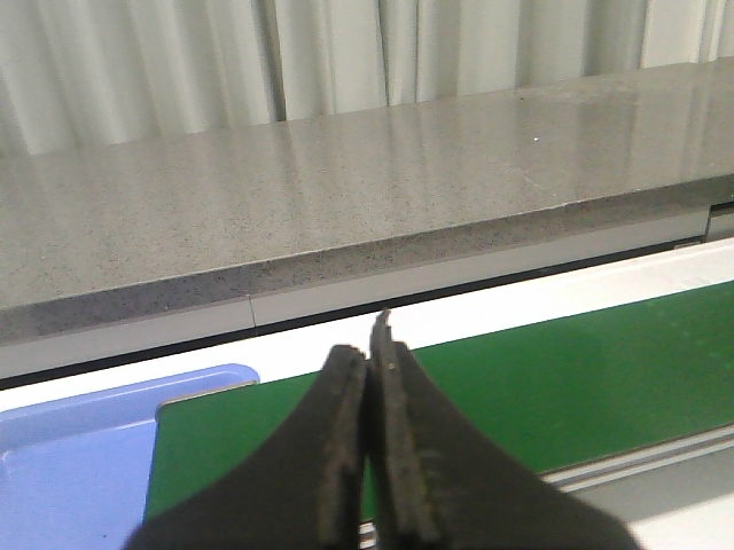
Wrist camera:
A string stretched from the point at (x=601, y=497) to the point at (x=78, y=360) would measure 52.5 cm.
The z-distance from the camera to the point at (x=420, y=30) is 115.2 cm.
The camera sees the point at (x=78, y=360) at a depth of 61.2 cm.
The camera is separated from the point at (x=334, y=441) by 7.9 cm.
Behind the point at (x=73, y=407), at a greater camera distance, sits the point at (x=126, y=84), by 57.0 cm.
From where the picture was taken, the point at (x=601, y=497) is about 39.7 cm away.
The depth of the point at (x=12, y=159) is 108.0 cm.
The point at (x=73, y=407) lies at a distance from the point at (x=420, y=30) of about 94.6 cm.
